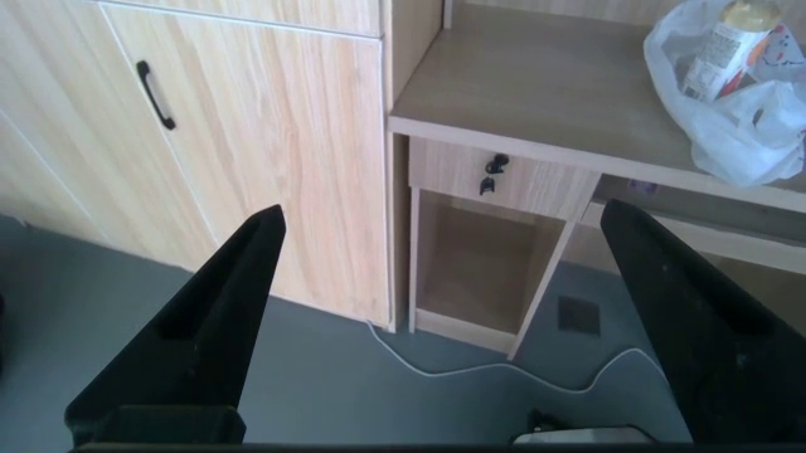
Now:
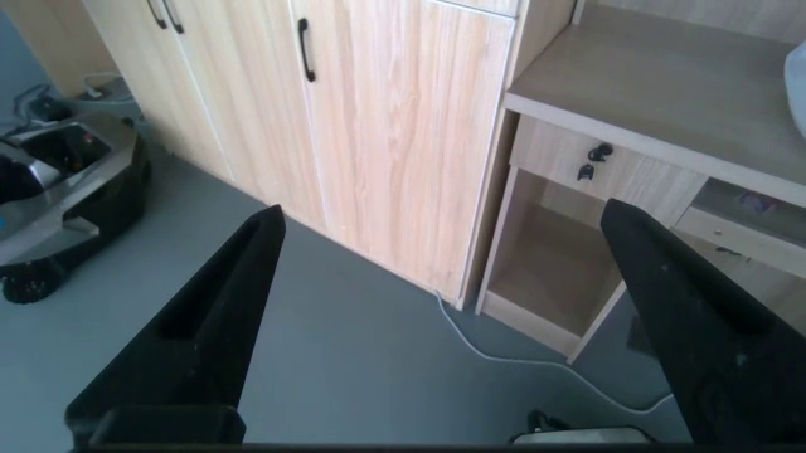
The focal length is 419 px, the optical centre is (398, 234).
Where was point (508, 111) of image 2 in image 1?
[395, 134]
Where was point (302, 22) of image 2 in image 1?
[142, 65]
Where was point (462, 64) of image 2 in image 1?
[336, 93]
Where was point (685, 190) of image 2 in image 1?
[583, 188]
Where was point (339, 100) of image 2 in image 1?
[209, 145]
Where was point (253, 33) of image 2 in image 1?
[86, 82]
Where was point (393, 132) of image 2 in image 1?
[279, 171]
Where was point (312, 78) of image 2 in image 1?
[172, 126]
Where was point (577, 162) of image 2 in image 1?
[476, 176]
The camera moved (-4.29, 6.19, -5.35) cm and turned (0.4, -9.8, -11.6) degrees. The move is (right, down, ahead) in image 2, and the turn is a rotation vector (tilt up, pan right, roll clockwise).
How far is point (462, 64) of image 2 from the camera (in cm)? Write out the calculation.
Match in image 1: (336, 93)
Lens distortion: small
Without the rotation = (336, 93) rotated by (-0.4, 9.8, 11.6) degrees = (437, 95)
Parallax in y = 95 − 64 = 31 px
Pixels from centre = 95 − 234 = -139 px
Depth = (focal length × move down − pixels from centre × move ahead) / parallax = (419 × 6.19 − (-139) × (-5.35)) / 31 = (2593.61 − 743.65) / 31 = 1849.96 / 31 = 59.7 cm
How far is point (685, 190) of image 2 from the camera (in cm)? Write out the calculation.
Match in image 1: (583, 188)
Lens distortion: small
Without the rotation = (583, 188) rotated by (-0.4, 9.8, 11.6) degrees = (682, 236)
Parallax in y = 236 − 190 = 46 px
Pixels from centre = 236 − 234 = 2 px
Depth = (focal length × move down − pixels from centre × move ahead) / parallax = (419 × 6.19 − 2 × (-5.35)) / 46 = (2593.61 − (-10.7)) / 46 = 2604.31 / 46 = 56.6 cm
